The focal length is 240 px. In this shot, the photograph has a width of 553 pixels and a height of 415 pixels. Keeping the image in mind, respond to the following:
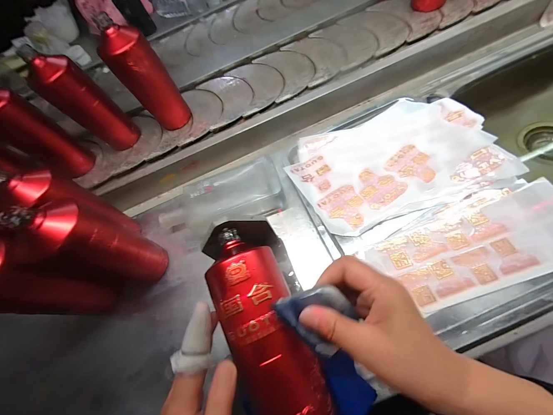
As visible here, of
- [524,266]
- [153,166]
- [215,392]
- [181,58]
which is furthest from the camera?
[181,58]

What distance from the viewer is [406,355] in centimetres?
17.6

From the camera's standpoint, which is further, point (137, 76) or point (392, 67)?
point (392, 67)

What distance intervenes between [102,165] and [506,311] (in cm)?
78.9

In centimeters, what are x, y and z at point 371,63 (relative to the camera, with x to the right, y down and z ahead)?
(20.6, -31.4, 52.6)

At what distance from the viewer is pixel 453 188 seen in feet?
1.243

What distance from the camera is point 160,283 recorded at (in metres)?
0.424

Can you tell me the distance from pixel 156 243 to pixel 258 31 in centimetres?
64.3

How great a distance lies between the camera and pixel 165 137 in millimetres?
575

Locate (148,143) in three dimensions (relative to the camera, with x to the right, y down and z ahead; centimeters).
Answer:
(-30.6, -15.2, 57.9)

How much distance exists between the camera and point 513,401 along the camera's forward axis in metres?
0.172

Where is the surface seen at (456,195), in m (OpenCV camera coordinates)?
(0.278, -0.019, 0.374)

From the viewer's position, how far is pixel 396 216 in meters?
0.381

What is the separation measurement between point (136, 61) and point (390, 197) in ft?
1.658

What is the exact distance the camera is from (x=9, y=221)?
0.906ft

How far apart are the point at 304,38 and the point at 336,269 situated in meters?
0.633

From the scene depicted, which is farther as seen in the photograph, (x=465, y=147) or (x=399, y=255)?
(x=465, y=147)

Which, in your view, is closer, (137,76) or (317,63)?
(137,76)

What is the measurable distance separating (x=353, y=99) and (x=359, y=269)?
467 millimetres

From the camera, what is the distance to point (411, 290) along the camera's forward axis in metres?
0.322

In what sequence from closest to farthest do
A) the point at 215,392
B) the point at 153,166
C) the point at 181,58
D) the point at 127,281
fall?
the point at 215,392 < the point at 127,281 < the point at 153,166 < the point at 181,58

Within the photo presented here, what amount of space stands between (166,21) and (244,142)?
0.765 meters

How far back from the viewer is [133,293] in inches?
17.85
